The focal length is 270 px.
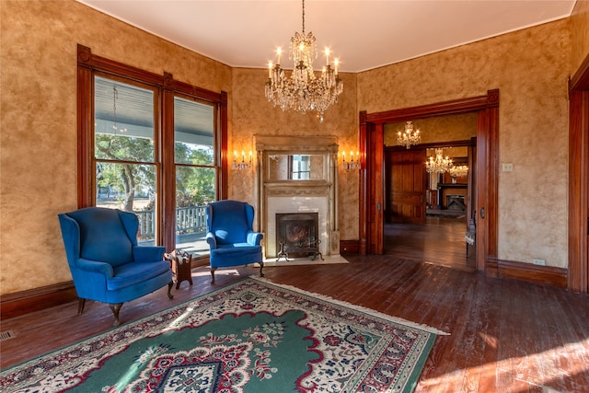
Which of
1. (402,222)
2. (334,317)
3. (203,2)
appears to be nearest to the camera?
(334,317)

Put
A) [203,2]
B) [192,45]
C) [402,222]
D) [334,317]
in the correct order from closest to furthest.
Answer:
1. [334,317]
2. [203,2]
3. [192,45]
4. [402,222]

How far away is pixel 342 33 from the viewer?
4.11 metres

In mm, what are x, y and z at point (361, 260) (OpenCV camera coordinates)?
(1246, 1186, 5113)

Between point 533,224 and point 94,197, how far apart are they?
20.0 ft

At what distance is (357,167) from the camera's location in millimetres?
5508

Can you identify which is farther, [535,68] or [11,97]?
[535,68]

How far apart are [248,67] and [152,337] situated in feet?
15.4

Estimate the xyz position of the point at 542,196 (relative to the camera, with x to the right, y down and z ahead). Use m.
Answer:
(3.51, 0.00, 3.87)

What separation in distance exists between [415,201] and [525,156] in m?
6.21

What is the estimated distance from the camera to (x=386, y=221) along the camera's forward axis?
1061cm

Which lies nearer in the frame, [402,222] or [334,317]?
[334,317]

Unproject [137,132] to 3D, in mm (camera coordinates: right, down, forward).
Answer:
(-2349, -951, 4098)

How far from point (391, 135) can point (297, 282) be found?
23.1ft

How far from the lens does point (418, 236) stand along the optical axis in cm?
746

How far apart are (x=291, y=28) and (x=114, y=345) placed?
4.32m

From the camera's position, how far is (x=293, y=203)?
17.3ft

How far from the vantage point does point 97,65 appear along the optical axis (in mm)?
3582

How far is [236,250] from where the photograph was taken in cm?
400

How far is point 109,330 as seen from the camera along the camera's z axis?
2.60 metres

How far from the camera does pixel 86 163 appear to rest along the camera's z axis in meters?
3.50

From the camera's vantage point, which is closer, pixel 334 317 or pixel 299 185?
pixel 334 317

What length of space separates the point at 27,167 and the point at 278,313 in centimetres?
322
